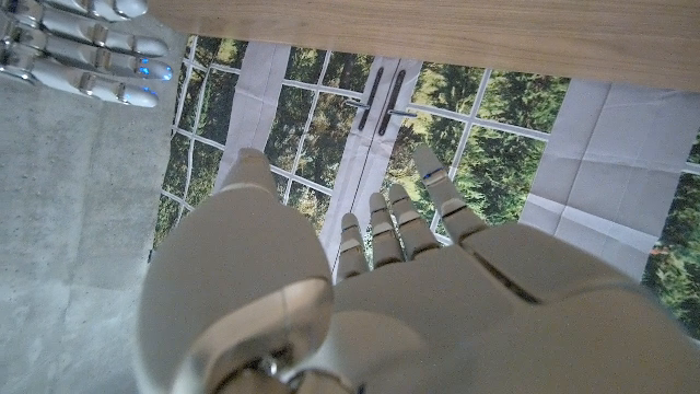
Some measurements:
Operator: Do you think the spot at pixel (72, 322) or the spot at pixel (393, 99) is closer to the camera? Tell me briefly.
Robot: The spot at pixel (393, 99), by the look of it.
Operator: the spot at pixel (609, 192) vs the spot at pixel (230, 150), which is further away
Tell me briefly.
Robot: I think the spot at pixel (230, 150).
Operator: please estimate depth for the spot at pixel (556, 180)
Tell me briefly.
Robot: It's 0.378 m away.
